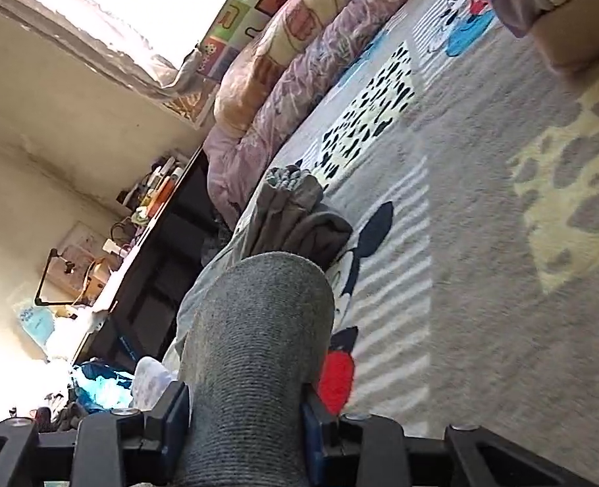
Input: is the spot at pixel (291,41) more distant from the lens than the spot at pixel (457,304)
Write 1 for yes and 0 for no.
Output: 1
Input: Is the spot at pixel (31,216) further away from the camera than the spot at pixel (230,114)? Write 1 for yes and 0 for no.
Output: 1
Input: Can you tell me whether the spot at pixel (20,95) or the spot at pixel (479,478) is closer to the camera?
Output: spot at pixel (479,478)
